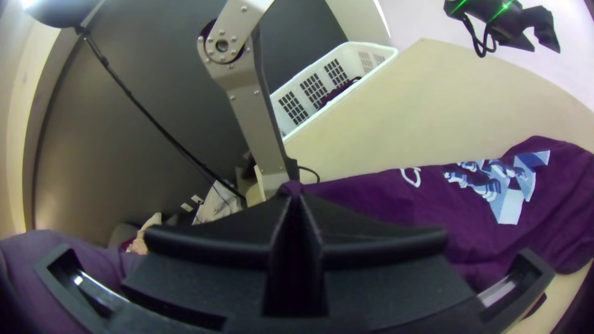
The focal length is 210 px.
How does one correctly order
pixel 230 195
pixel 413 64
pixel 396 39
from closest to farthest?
pixel 413 64
pixel 396 39
pixel 230 195

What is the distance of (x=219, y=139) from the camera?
1.56m

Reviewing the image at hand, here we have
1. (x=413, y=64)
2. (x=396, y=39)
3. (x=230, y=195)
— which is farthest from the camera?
(x=230, y=195)

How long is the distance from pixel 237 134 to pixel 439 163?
1457 millimetres

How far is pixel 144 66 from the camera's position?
111.6 centimetres

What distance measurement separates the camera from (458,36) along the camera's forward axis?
1.829ft

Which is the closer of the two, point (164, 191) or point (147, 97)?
point (147, 97)

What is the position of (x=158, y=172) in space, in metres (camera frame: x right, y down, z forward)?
(-1.206, 0.263, 1.540)

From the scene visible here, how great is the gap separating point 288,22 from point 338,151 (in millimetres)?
1185

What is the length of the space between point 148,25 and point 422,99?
1.57 metres

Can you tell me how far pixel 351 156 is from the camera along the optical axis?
18.44 inches

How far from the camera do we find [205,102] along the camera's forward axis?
139.8cm

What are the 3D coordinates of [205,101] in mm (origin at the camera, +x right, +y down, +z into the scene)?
(-657, -285, 1394)

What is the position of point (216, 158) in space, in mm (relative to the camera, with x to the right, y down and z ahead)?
(-654, 130, 1621)

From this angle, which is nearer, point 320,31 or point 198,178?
point 320,31

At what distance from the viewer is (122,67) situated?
1.04m

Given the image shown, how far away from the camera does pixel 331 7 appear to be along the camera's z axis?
1325 millimetres

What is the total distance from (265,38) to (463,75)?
123.7cm

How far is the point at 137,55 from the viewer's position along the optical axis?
1.06m

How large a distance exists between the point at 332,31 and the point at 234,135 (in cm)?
109.2

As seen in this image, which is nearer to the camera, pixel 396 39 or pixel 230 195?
pixel 396 39

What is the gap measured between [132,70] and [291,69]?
3.849 ft

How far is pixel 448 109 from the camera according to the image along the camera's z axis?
38.6 cm
